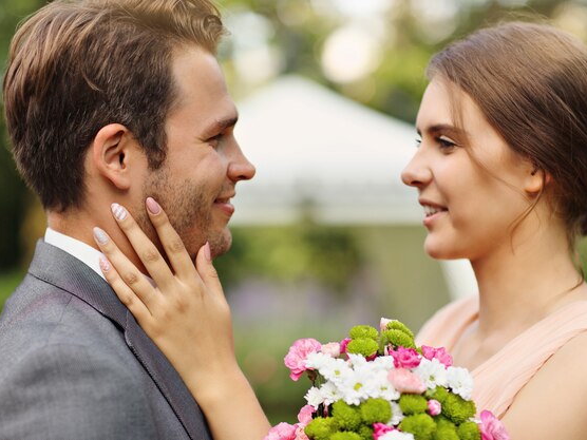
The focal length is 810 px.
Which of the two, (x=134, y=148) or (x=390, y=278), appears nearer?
(x=134, y=148)

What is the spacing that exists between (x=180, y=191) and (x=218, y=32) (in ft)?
2.28

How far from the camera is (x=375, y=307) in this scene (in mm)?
14943

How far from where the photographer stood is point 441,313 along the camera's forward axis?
412 centimetres

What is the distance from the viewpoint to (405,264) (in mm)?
15068

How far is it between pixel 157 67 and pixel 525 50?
5.00ft

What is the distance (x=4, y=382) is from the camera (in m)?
2.25

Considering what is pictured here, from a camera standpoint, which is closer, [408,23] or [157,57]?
[157,57]

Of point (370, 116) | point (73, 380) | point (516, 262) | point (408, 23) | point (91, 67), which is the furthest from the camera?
point (408, 23)

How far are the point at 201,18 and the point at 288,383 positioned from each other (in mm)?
7723

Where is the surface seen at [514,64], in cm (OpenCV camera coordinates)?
(90, -63, 328)

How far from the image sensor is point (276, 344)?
1032 cm

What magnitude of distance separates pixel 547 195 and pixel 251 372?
7.28 metres

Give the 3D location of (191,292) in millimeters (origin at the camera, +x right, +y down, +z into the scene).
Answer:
(-357, 255, 2832)

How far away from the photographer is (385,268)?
15482 mm

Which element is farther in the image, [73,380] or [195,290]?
[195,290]

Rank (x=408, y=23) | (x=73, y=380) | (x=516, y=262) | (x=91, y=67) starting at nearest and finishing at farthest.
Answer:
1. (x=73, y=380)
2. (x=91, y=67)
3. (x=516, y=262)
4. (x=408, y=23)

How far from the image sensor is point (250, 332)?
10798 mm

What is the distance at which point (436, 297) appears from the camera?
48.3 ft

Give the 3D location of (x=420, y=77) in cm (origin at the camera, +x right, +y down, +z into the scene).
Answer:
(61, -68, 387)

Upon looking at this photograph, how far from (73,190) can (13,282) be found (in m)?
8.94

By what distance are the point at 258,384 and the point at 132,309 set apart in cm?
766

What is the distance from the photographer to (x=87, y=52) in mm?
2694
